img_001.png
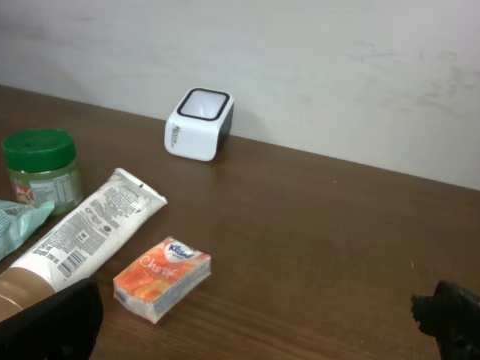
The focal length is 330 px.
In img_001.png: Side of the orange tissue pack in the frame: left.
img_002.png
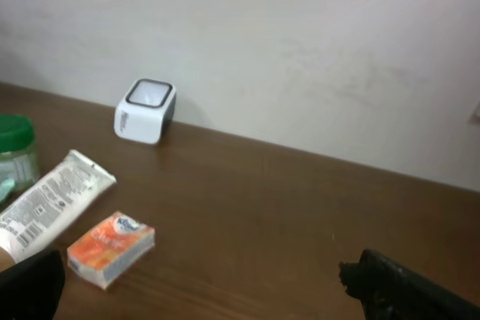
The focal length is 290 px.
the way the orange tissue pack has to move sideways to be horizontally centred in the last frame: right.
